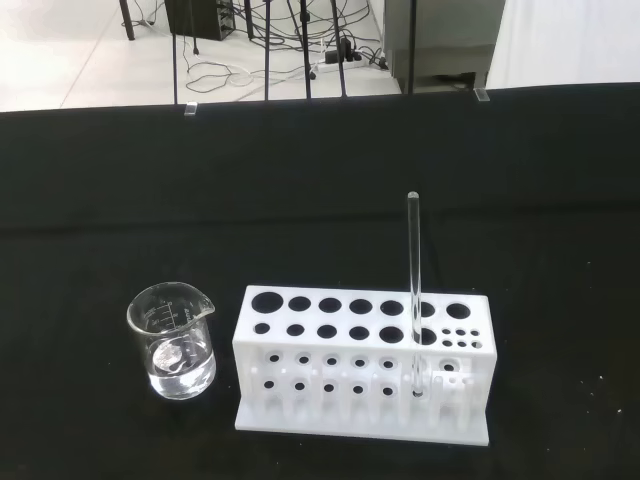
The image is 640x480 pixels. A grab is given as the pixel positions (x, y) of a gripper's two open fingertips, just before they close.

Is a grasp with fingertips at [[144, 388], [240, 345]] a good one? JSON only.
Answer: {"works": false, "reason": "misses"}

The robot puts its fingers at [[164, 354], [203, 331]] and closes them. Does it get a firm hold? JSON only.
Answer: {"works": false, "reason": "too_narrow"}

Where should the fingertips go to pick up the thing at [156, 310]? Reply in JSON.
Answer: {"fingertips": [[125, 340], [221, 311]]}

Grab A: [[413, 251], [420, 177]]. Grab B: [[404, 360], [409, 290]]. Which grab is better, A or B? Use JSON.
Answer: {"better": "A", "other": "finger_hits_object"}

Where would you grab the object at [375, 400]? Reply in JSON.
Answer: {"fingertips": [[392, 229], [426, 221]]}

